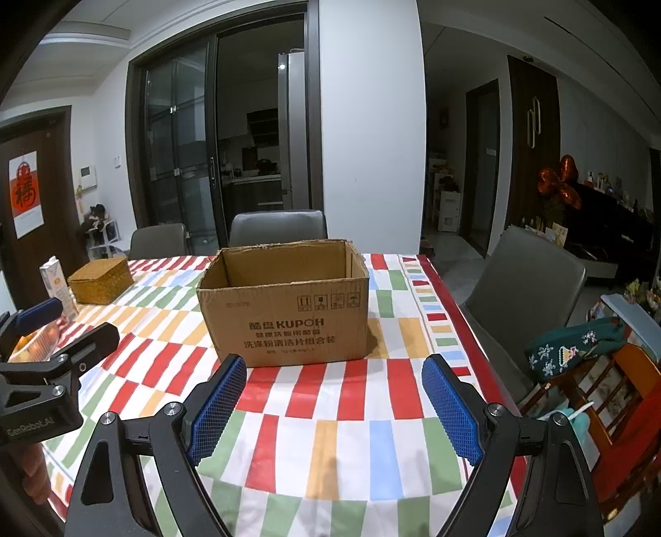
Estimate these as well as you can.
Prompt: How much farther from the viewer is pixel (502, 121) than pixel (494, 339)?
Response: about 40.2 inches

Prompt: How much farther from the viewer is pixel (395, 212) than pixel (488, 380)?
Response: about 44.0 inches

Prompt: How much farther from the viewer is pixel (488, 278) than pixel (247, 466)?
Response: about 20.8 inches

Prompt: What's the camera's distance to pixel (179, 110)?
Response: about 49.5 inches

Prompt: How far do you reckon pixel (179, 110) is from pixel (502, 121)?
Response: about 113.8 inches

